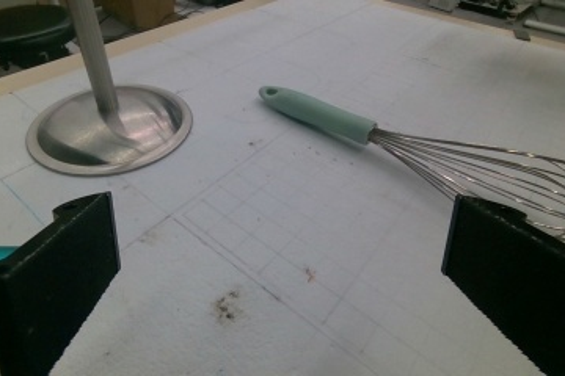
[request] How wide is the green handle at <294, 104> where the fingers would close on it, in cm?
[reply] 2.3 centimeters
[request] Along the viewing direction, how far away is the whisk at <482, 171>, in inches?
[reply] 11.7 inches
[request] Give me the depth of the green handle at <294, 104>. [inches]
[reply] 12.9 inches
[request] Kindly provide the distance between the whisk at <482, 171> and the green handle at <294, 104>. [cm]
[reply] 17.7 centimeters
